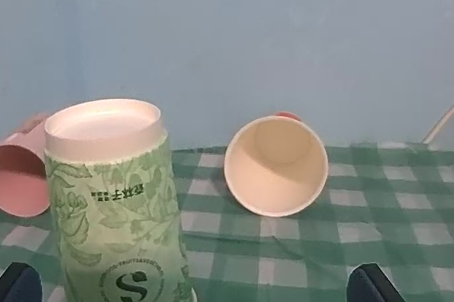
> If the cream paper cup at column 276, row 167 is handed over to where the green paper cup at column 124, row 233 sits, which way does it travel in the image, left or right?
left
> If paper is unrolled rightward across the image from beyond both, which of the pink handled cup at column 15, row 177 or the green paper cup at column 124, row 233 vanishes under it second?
the green paper cup
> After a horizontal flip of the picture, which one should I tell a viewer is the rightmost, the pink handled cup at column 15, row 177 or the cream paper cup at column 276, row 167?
the pink handled cup
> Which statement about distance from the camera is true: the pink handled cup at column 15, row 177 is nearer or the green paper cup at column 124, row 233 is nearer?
the green paper cup is nearer
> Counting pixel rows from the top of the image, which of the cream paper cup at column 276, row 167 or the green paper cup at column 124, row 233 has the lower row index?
the cream paper cup
